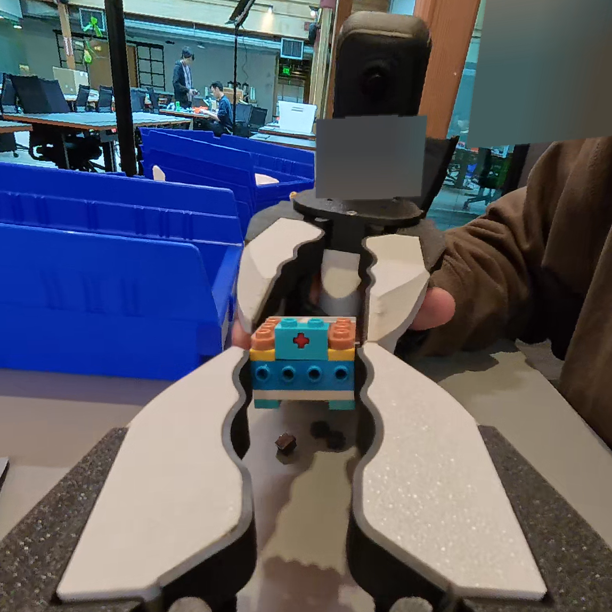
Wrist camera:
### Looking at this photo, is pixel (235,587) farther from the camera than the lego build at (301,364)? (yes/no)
No.

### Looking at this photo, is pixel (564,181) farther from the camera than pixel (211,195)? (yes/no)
No.

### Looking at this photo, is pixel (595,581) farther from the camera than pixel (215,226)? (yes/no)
No.

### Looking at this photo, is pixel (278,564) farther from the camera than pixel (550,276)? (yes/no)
No.

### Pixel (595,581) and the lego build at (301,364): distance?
Around 85 millimetres.

